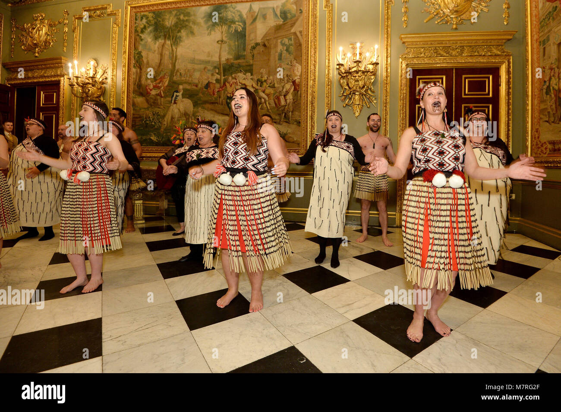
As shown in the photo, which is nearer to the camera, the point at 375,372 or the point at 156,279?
the point at 375,372

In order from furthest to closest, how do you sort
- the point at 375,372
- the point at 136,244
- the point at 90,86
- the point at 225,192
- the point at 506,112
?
the point at 90,86
the point at 506,112
the point at 136,244
the point at 225,192
the point at 375,372

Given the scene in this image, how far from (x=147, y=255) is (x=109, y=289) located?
40.9 inches

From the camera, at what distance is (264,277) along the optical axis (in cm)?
276

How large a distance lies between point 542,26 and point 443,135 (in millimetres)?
4747

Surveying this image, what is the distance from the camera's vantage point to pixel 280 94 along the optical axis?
579cm

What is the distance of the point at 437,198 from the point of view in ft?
5.26

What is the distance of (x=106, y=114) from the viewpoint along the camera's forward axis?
2.36 meters

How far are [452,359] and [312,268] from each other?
161 centimetres

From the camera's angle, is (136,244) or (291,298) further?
(136,244)

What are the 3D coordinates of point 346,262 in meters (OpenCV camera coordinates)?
(0.77, 0.66, 3.21)

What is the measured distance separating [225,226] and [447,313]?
1758 millimetres

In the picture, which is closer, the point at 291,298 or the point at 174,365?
the point at 174,365

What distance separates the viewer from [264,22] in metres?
5.83

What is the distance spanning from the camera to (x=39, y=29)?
6750mm

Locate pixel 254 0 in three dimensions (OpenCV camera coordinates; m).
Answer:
(-0.55, -4.35, 5.87)

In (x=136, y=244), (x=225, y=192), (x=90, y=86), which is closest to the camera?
(x=225, y=192)

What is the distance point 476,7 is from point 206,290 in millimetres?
6616

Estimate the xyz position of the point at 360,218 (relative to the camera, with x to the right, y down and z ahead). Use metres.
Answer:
(1.59, 0.24, 5.52)

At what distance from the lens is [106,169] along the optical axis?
225 centimetres

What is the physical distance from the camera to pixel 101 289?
2.42m

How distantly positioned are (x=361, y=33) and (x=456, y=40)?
5.62 feet

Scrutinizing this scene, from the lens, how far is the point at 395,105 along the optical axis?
5.37 metres
